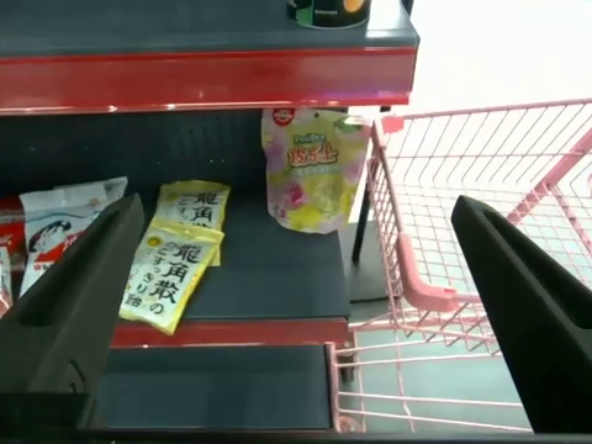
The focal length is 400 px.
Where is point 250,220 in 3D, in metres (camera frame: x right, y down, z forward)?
(-0.081, -0.002, 0.719)

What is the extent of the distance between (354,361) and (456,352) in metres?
0.28

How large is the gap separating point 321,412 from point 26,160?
30.64 inches

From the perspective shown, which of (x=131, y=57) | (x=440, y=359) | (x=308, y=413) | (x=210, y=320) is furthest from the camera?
(x=440, y=359)

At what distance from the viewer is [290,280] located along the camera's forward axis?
2.113 ft

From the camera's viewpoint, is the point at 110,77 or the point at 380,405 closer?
the point at 110,77

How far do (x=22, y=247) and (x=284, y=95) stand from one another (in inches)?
22.43

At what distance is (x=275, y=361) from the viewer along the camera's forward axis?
0.95 m

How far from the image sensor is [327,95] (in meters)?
0.29

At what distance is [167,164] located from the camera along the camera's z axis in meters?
0.73

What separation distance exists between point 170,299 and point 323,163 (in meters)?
0.31

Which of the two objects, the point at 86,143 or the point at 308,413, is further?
the point at 308,413

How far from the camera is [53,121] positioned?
0.66 metres

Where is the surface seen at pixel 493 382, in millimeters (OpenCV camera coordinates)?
(470, 386, 1010)

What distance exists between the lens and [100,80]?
28.0 cm

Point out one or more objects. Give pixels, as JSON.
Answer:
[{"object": "cart", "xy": [413, 267]}]

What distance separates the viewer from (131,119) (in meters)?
0.67

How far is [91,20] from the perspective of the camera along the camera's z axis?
29.3 centimetres
